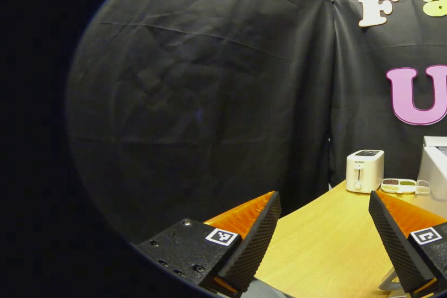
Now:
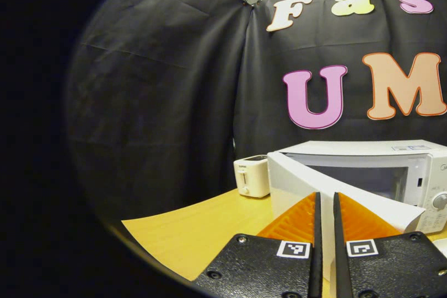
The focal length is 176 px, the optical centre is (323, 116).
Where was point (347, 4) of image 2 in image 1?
[437, 5]
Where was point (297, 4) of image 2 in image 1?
[385, 1]
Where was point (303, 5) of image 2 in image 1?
[391, 2]
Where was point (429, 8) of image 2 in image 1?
out of view
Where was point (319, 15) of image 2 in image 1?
[412, 14]
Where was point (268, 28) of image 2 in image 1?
[360, 23]
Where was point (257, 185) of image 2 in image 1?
[372, 180]
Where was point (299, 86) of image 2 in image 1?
[404, 83]
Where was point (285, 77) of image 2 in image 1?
[389, 74]
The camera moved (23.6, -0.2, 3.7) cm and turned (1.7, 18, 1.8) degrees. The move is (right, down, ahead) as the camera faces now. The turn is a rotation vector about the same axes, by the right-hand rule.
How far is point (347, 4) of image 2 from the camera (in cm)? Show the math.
In image 1: (437, 5)
Lens distortion: too large to triangulate
Depth by eye ~ 75.1 cm
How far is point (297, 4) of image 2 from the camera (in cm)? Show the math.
In image 1: (385, 1)
Lens distortion: too large to triangulate
Depth by eye ~ 86.0 cm
